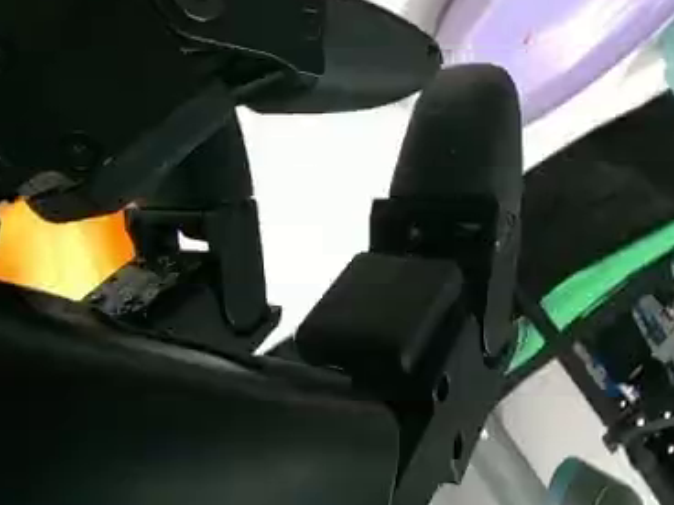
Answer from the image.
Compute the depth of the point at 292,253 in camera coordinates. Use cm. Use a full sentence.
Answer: Relative to the camera, the point at 292,253 sits at a depth of 44.8 cm.
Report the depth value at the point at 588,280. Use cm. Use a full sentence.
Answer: Along the camera's viewing axis, the point at 588,280 is 95.6 cm out.
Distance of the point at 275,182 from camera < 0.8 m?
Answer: Yes.
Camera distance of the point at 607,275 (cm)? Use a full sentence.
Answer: The range from the camera to the point at 607,275 is 98.6 cm.
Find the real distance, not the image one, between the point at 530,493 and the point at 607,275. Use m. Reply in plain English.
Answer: Straight-line distance, the point at 530,493 to the point at 607,275: 0.782 m.
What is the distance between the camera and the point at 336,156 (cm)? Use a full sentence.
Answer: The point at 336,156 has a depth from the camera of 36.3 cm.
